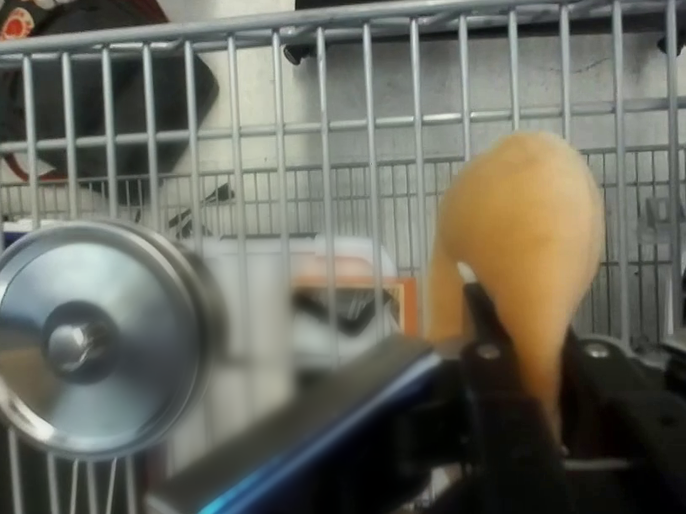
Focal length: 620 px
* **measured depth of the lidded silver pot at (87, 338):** 25.7 centimeters
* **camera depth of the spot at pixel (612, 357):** 12.2 centimeters
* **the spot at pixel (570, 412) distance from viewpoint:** 12.4 centimeters
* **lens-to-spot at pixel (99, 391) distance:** 25.9 centimeters
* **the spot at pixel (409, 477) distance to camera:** 12.0 centimeters
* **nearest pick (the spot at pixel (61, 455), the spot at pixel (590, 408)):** the spot at pixel (590, 408)
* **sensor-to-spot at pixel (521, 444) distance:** 9.0 centimeters
